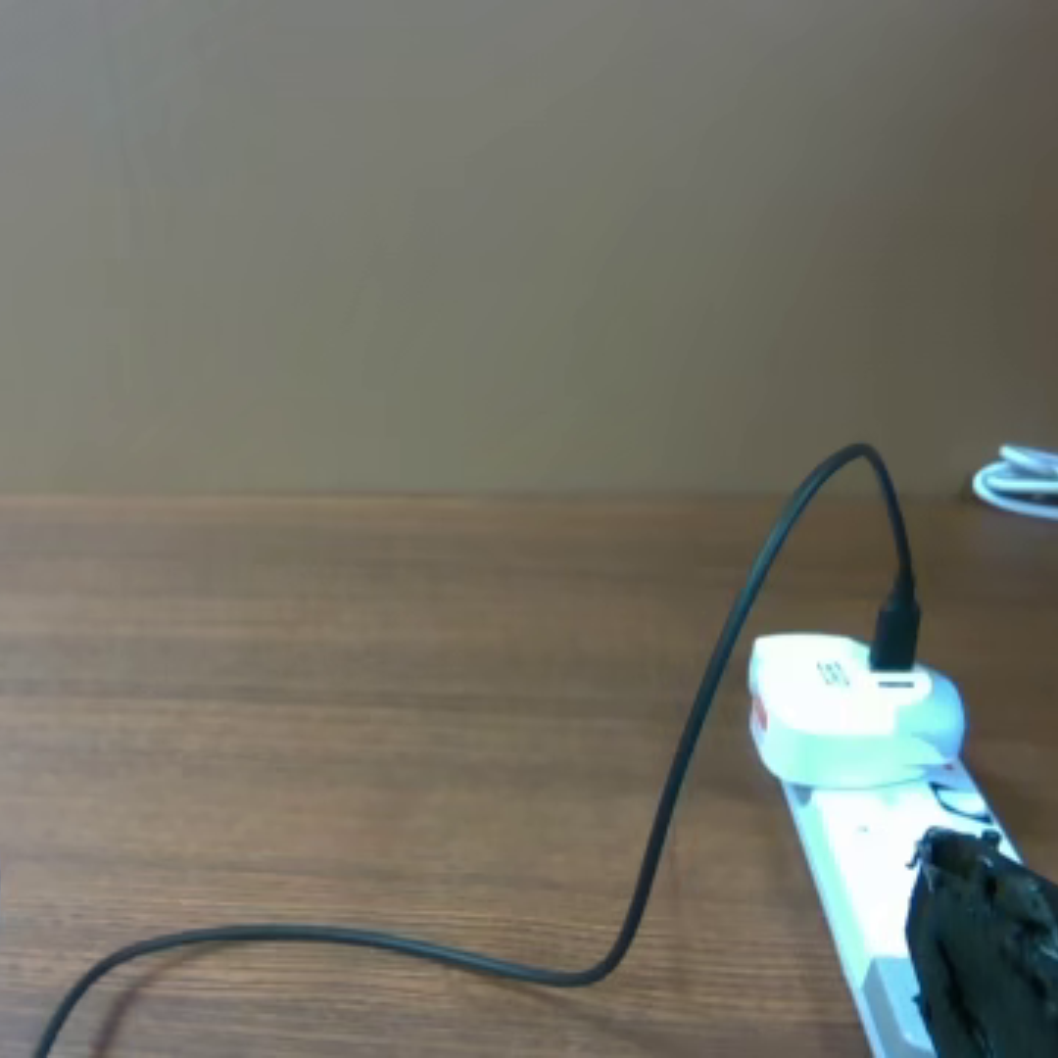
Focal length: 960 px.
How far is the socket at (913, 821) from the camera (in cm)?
34.5
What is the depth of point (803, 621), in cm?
49.3
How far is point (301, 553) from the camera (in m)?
0.568
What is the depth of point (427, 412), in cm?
62.8
